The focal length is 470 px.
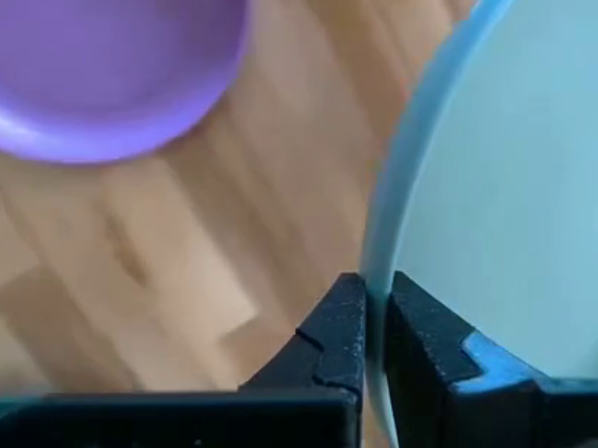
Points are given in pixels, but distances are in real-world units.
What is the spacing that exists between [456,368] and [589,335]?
0.428 feet

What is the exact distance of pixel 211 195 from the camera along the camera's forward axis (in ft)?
1.03

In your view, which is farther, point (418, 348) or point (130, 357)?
point (130, 357)

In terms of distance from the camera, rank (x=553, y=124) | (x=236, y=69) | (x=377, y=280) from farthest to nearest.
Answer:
(x=236, y=69) > (x=553, y=124) > (x=377, y=280)

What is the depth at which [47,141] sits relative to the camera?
27.5cm

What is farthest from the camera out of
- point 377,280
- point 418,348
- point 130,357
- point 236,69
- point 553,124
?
point 130,357

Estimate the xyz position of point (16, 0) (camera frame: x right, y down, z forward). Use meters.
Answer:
(-0.163, -0.130, 0.278)

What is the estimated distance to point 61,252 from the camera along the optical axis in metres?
0.30

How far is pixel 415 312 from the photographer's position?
0.268 feet

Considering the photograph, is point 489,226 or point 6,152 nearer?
point 489,226

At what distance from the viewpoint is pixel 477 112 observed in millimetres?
112

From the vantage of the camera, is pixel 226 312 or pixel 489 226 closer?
pixel 489 226

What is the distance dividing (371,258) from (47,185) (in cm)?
26.3

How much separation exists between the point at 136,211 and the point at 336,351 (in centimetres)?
26.2

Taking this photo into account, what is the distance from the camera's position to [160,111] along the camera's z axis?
292 mm

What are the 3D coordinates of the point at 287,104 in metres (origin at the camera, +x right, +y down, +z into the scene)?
(-0.007, -0.081, 0.316)

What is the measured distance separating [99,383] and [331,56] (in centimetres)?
26.5

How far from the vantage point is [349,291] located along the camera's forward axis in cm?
9.3

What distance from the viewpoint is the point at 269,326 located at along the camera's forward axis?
0.33 metres

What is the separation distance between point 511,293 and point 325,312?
0.265 feet

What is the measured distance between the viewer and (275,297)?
33.0 cm

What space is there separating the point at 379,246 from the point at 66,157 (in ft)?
0.77

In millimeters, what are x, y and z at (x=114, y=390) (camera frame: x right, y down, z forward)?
(-120, 109, 316)
